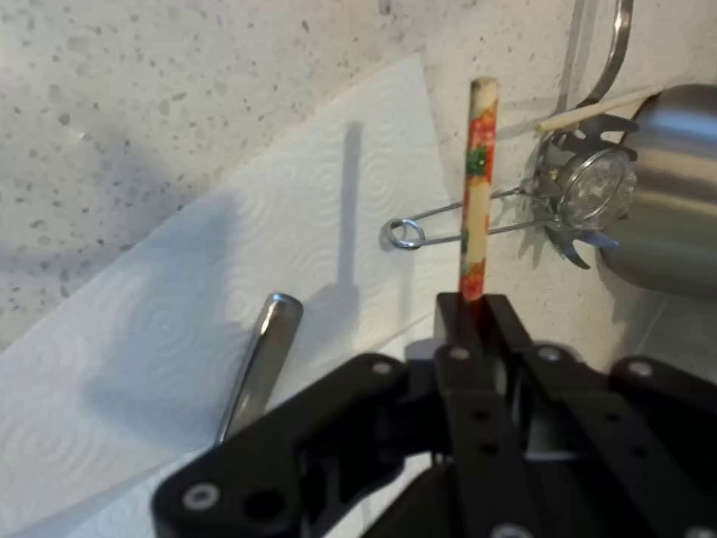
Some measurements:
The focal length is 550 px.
Check whether the camera can see a clawed metal utensil. True or false? true
Is the silver handle at column 263, row 359 more distant from the camera than 3.8 inches? True or false? true
Where in the image do you see the white wrinkled kitchen paper, and how far from the camera (in inches)? column 114, row 314, 6.7 inches
Calculate the distance from the spot at column 47, row 335 to the thin pale chopstick at column 476, row 187. (Unit: inches) 5.1 inches
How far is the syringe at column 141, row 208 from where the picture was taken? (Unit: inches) I'd need a view that shows the syringe, and this one doesn't.
The spot at column 376, row 308 vs the spot at column 275, row 329, which is nearer the lens? the spot at column 275, row 329
